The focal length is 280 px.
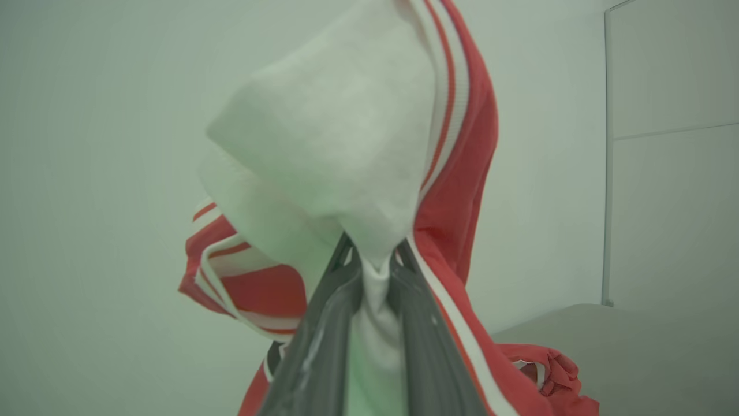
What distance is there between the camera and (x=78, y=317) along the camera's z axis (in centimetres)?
41.1

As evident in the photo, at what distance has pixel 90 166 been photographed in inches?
16.12

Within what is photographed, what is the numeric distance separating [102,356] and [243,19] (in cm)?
62.4

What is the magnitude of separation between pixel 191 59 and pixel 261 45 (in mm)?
128

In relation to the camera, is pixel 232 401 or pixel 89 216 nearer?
pixel 89 216

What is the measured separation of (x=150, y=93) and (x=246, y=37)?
19.4 cm

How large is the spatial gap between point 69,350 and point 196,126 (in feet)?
1.34

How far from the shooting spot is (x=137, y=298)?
453 mm

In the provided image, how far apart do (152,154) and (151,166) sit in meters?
0.02

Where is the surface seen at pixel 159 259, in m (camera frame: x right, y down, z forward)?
(-0.364, 0.066, 0.468)

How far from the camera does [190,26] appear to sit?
458mm

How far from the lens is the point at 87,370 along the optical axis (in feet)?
1.36

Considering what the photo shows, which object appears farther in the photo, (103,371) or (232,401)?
(232,401)

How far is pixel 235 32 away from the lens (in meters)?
0.49

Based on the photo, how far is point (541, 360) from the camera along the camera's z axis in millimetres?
500

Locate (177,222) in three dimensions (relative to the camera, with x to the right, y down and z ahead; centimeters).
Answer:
(-33.8, 0.3, 48.0)

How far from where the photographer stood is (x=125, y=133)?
42.9 cm

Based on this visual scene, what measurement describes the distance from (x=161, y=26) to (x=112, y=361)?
1.822 feet

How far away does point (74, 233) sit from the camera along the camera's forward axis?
0.41 meters

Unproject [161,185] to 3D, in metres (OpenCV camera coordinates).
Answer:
(-0.354, -0.060, 0.463)
